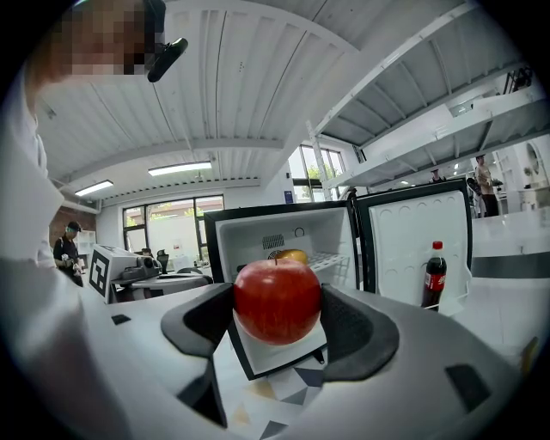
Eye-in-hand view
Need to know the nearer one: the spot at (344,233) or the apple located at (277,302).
the apple located at (277,302)

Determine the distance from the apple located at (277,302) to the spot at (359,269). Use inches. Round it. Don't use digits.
sixteen inches

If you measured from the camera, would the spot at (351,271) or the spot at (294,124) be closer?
the spot at (351,271)

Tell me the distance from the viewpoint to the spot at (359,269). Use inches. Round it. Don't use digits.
fourteen inches

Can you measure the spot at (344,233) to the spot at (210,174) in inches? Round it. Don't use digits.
one hundred forty-one inches

